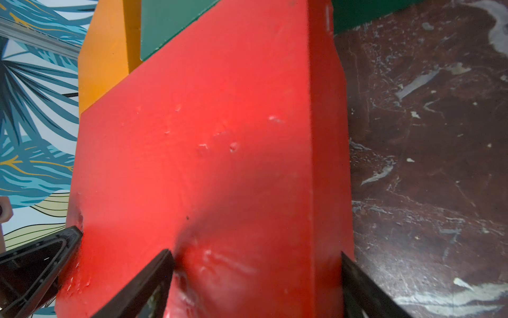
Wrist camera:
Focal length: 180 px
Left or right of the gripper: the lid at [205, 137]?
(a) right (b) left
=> b
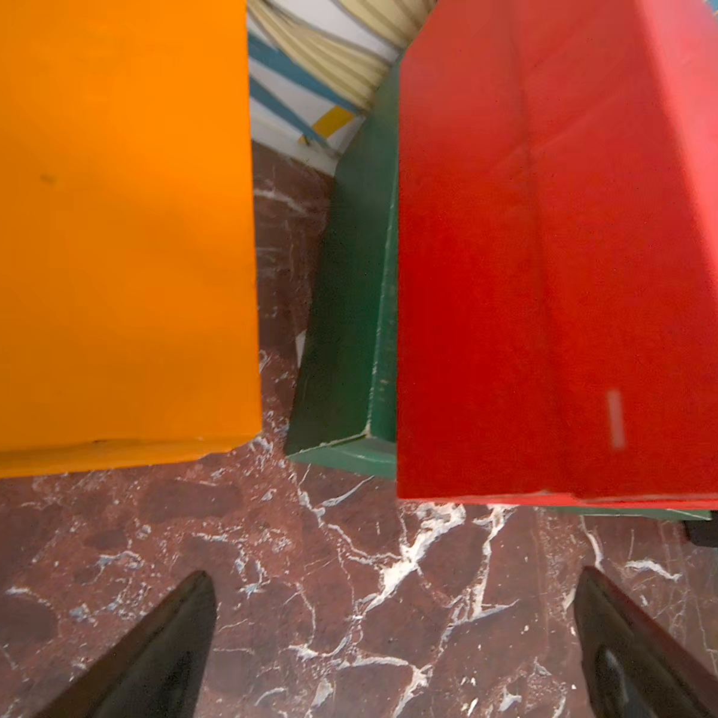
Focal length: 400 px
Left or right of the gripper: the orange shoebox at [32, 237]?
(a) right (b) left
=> b
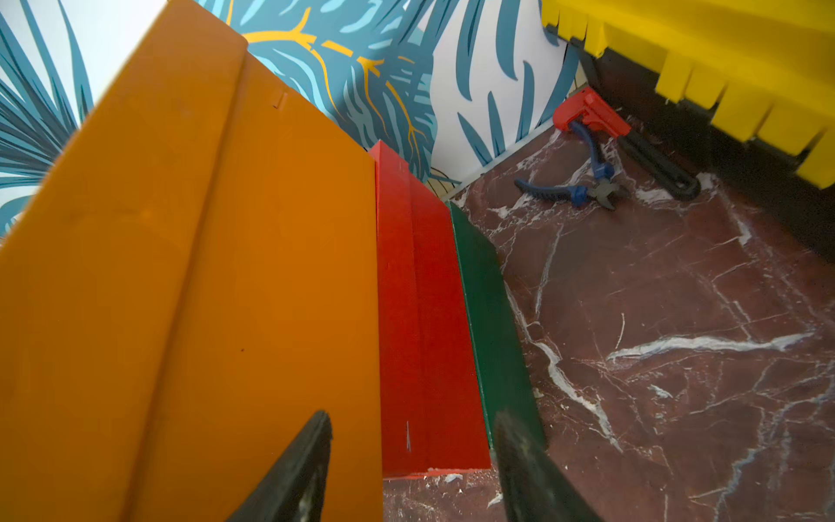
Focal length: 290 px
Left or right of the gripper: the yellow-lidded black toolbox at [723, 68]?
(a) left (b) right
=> b
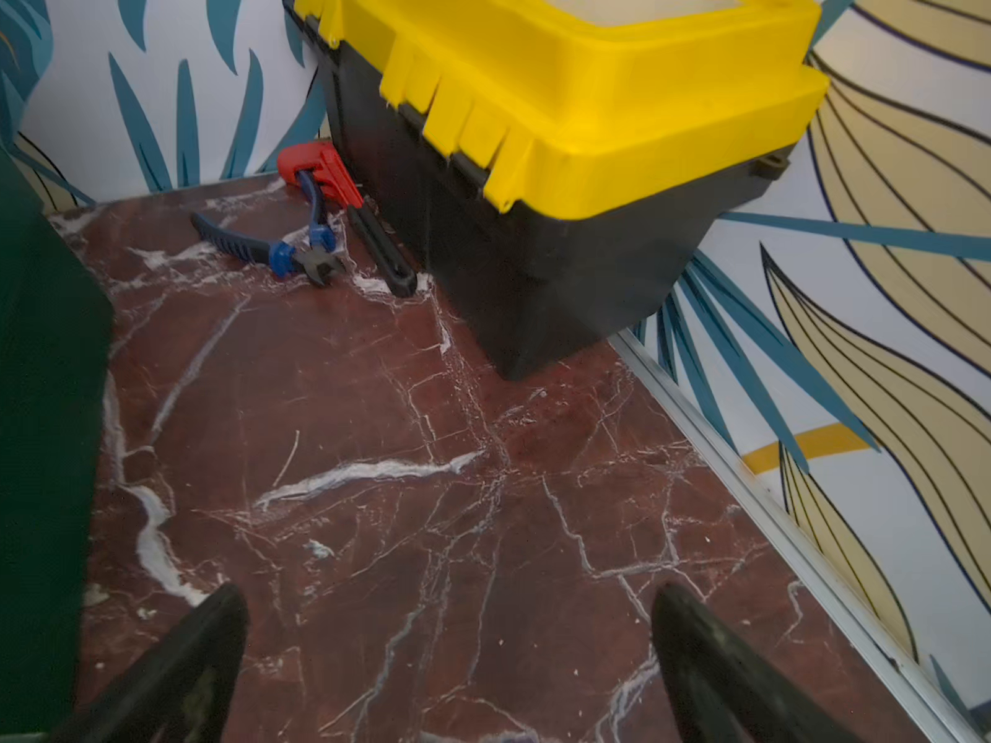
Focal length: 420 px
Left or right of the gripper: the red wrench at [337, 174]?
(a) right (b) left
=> b
